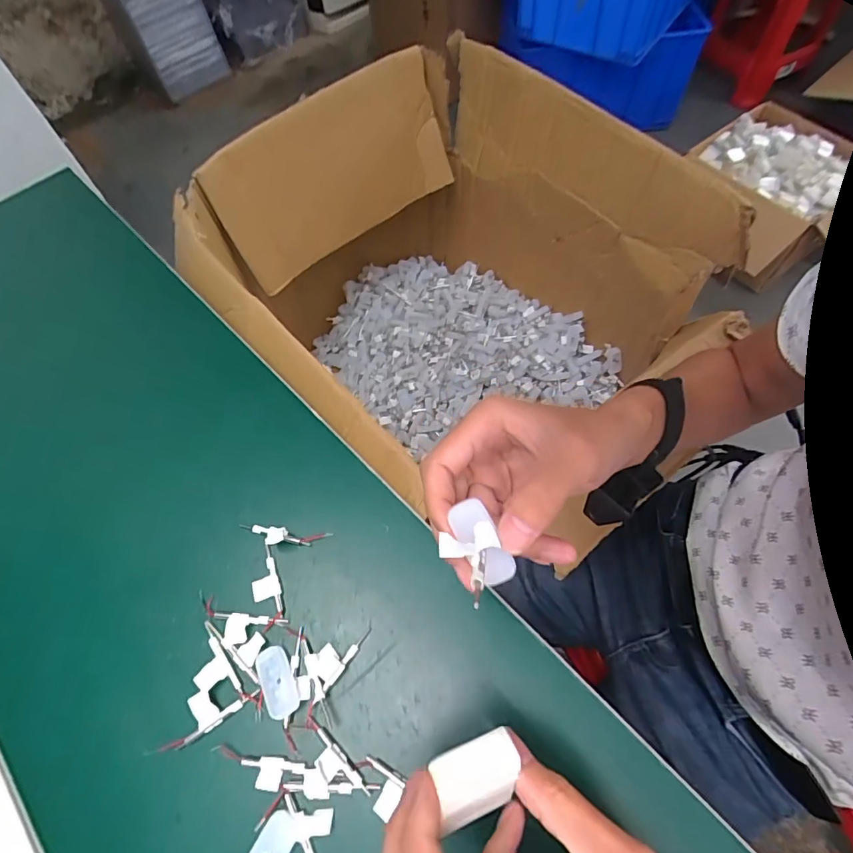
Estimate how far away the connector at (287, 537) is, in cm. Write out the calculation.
Edges: (241, 526), (331, 536)
Physical size ≈ 6.8 cm
Apparent size = √((331 − 241)² + (536 − 526)²) = 91 px
Focal length ≈ 470 px
Distance from the camera = focal length × physical size ÷ apparent size = 470 × 6.8 ÷ 91 = 35.1 cm
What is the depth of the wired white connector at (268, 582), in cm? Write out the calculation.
Edges: (267, 546), (279, 615)
Physical size ≈ 5.1 cm
Apparent size = √((279 − 267)² + (615 − 546)²) = 70 px
Distance from the camera = focal length × physical size ÷ apparent size = 470 × 5.1 ÷ 70 = 34.2 cm
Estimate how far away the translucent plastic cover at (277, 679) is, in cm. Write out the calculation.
Edges: (266, 648), (287, 720)
Physical size ≈ 4.9 cm
Apparent size = √((287 − 266)² + (720 − 648)²) = 75 px
Distance from the camera = focal length × physical size ÷ apparent size = 470 × 4.9 ÷ 75 = 30.7 cm
